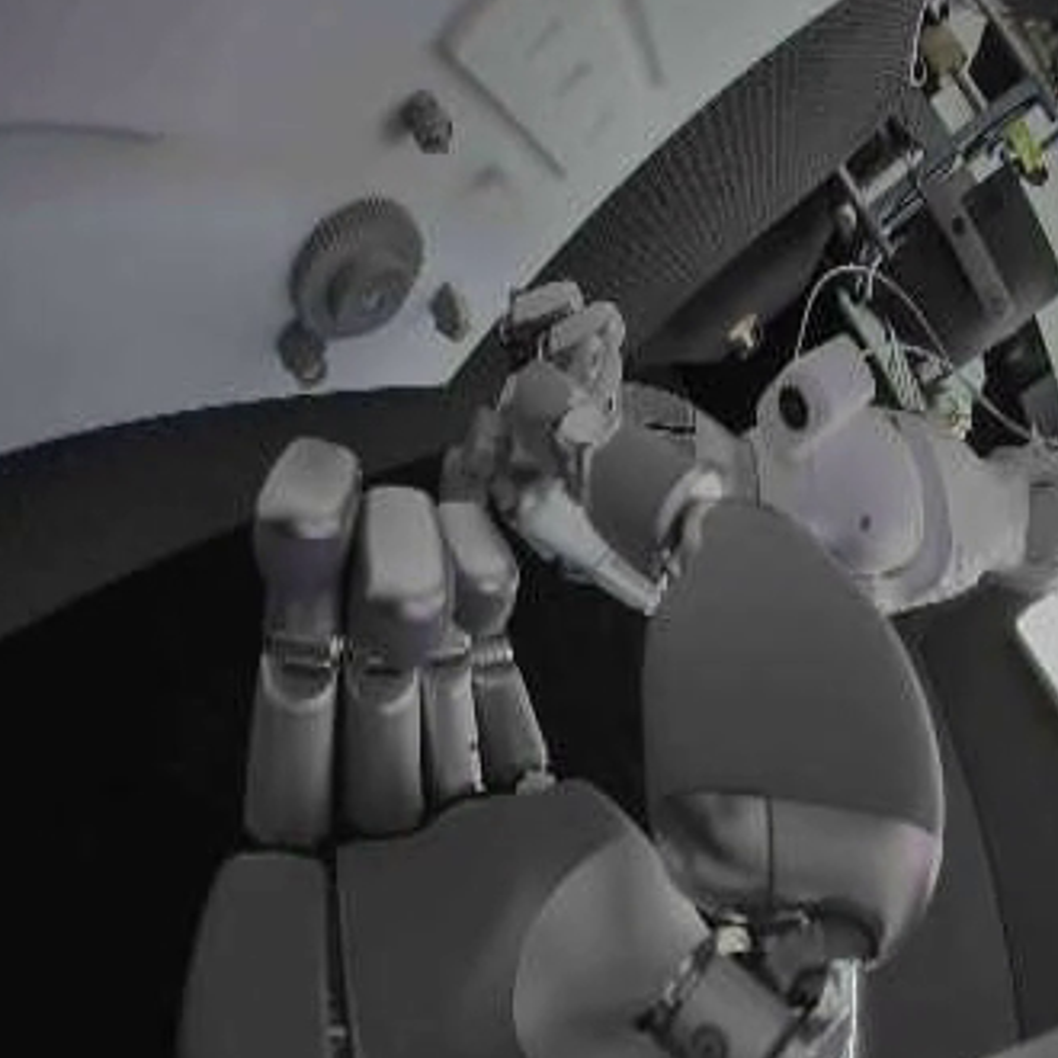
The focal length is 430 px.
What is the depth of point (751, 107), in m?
0.230
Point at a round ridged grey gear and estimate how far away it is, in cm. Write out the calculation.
Location: (360, 264)
Opposite edges: (322, 335), (390, 200)
Apparent span = √((390 − 322)² + (335 − 200)²) = 151 px
Actual span ≈ 5.5 cm
Depth = focal length × actual span ÷ apparent span = 430 × 5.5 ÷ 151 = 15.7 cm
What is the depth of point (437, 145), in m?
0.121
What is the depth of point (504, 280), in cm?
26.1
